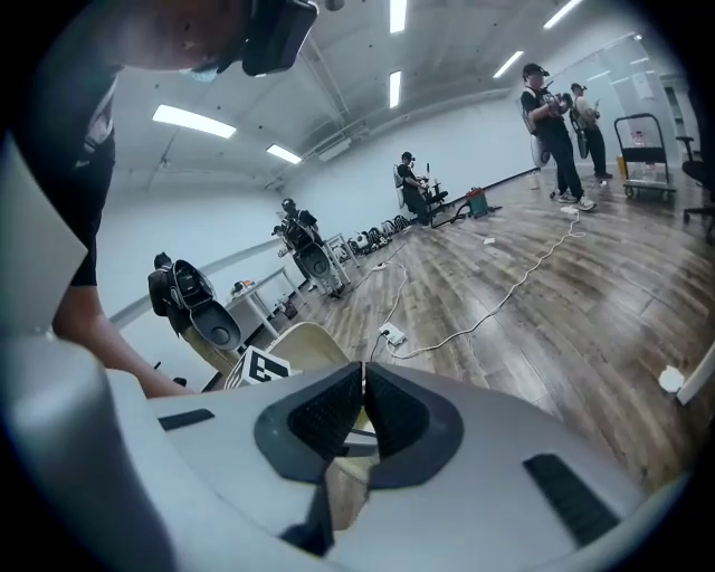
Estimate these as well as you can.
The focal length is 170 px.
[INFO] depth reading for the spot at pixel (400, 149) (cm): 399
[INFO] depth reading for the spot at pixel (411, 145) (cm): 390
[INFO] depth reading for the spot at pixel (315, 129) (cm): 322
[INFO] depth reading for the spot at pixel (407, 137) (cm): 382
